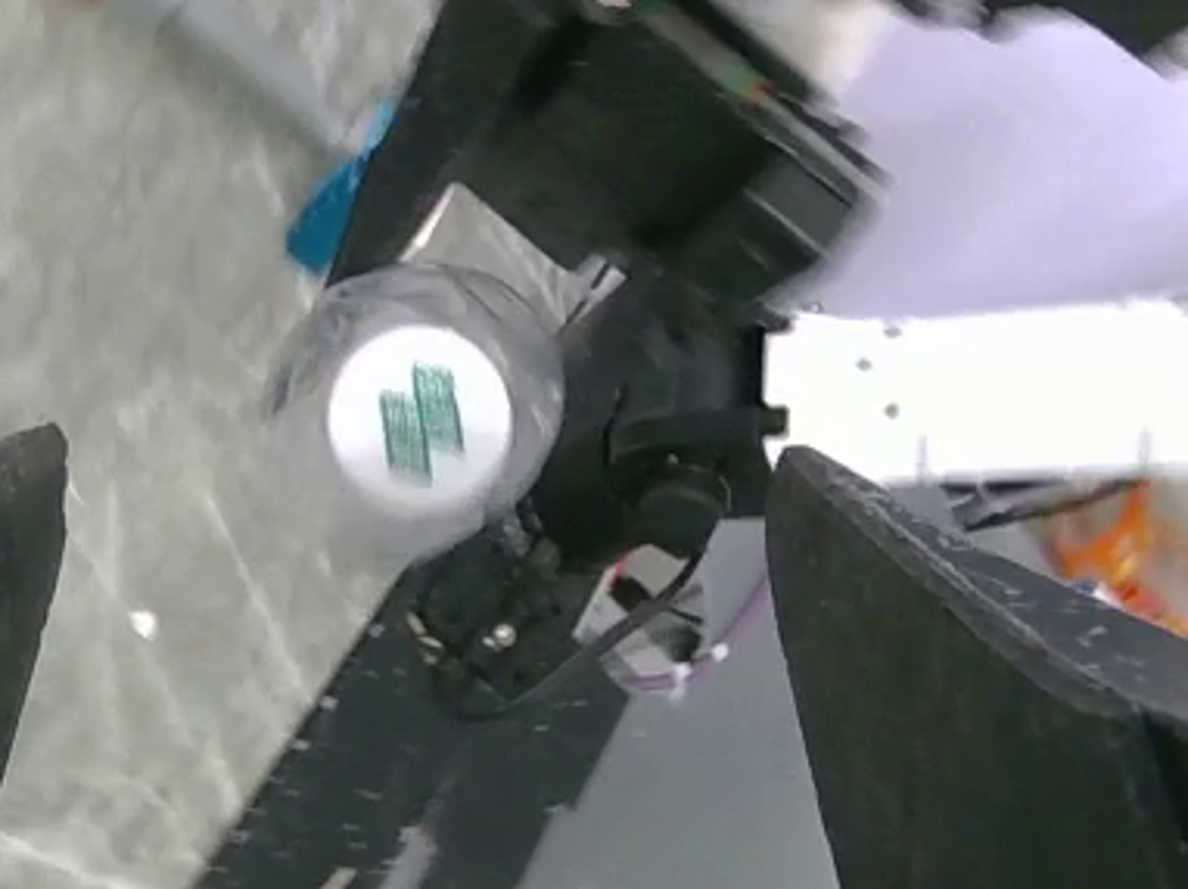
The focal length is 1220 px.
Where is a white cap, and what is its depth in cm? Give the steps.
Position in the image: (421, 414)
Endpoints: (419, 327), (419, 517)
Apparent span = 517 − 327 = 190 px
True span ≈ 3.0 cm
Distance = focal length × true span / apparent span = 1220 × 3.0 / 190 = 19.3 cm
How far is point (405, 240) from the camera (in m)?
0.26
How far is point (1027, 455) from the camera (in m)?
0.44
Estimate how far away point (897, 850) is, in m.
0.10
